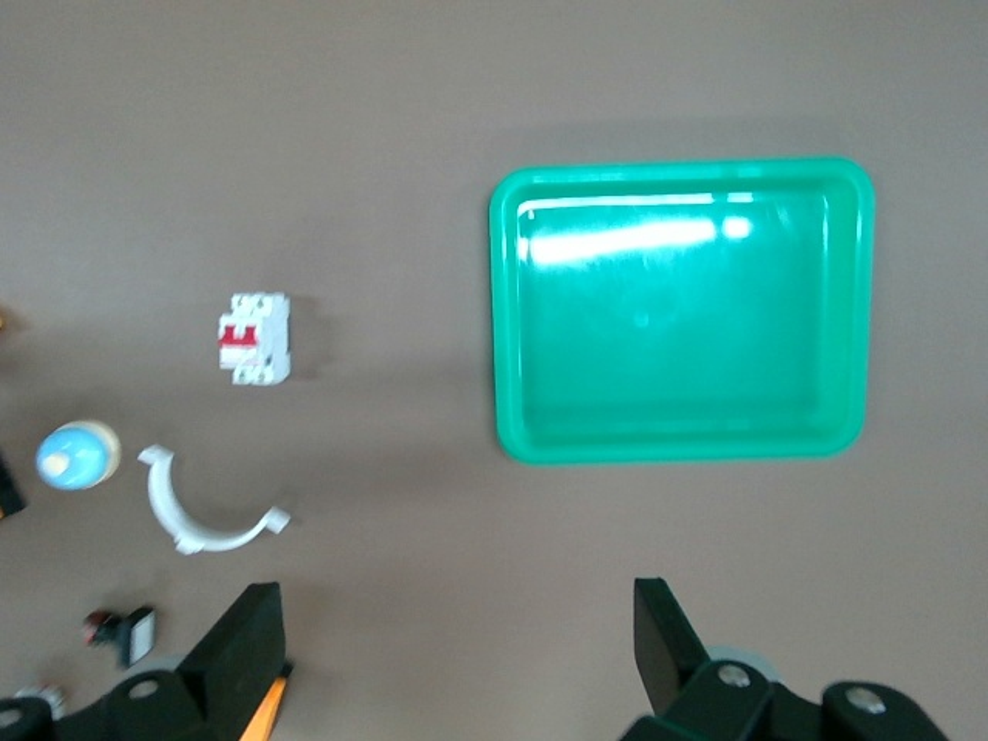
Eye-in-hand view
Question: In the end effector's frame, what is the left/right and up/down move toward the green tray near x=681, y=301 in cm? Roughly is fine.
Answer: right: 18, up: 8

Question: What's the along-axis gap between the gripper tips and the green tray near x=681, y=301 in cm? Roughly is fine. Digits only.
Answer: 40

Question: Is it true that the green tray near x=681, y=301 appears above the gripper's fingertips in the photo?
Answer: yes

